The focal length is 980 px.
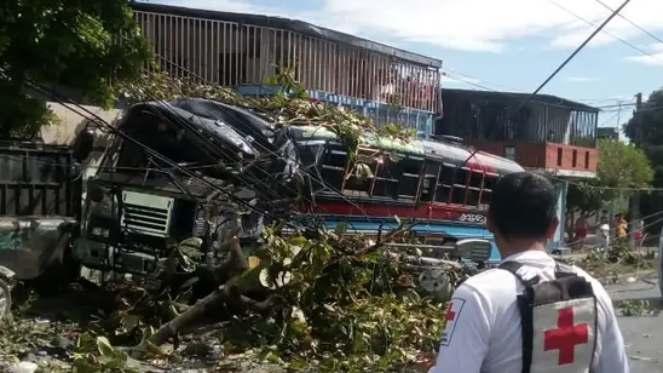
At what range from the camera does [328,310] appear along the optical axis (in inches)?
439

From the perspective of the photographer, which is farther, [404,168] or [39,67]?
[404,168]

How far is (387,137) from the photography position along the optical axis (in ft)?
50.7

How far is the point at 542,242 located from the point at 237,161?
10.1 m

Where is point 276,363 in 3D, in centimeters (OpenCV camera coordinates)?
(-58, 188, 1033)

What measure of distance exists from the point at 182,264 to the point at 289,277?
64.2 inches

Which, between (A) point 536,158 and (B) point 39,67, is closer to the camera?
(B) point 39,67

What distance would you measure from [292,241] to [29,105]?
13.1 ft

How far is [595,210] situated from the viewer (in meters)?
41.7

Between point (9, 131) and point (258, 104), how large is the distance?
484 centimetres

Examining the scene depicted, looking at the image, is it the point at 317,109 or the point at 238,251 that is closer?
the point at 238,251

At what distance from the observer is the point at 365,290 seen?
38.4 feet

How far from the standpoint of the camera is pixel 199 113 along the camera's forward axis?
13.4 m

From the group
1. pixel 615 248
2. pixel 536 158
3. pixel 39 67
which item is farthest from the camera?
pixel 536 158

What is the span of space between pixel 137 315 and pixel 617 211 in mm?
36955

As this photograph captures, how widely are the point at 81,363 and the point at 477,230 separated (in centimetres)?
964

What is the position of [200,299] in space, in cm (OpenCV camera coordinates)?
(-158, 138, 1197)

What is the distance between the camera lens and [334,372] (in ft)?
32.9

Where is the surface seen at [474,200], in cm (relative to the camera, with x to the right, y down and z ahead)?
(265, 25, 1790)

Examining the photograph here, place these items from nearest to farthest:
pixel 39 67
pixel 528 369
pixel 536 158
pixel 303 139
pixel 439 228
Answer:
1. pixel 528 369
2. pixel 39 67
3. pixel 303 139
4. pixel 439 228
5. pixel 536 158

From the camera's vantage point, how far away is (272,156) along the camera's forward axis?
13180mm

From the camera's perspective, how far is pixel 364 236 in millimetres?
12208

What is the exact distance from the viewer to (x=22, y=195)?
56.1 feet
